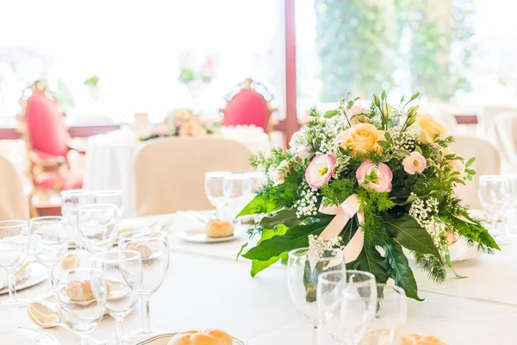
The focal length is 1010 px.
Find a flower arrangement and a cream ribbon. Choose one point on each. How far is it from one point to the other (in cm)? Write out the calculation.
Flower arrangement: at (367, 193), depth: about 195.7 cm
Cream ribbon: at (340, 223), depth: about 198.7 cm
Difference in the image plane: about 7.8 cm
Depth difference = 198.7 - 195.7 = 3.0 cm
Distance = sqrt(difference in the image plane^2 + depth difference^2) = sqrt(7.8^2 + 3.0^2) = 8.4 cm
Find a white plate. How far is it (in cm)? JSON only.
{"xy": [205, 239], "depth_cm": 248.6}
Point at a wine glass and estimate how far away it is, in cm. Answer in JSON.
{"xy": [150, 271], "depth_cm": 181.7}
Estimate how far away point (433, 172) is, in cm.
202.4
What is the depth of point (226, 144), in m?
3.482
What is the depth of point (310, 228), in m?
2.026
